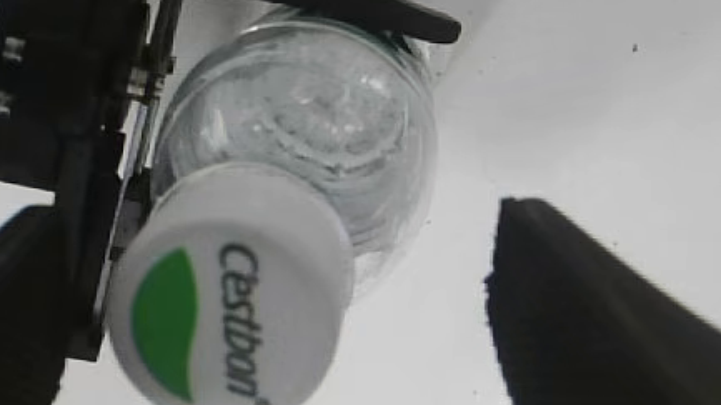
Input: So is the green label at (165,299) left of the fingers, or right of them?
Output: Left
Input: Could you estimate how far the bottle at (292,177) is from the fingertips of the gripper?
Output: 1.3cm
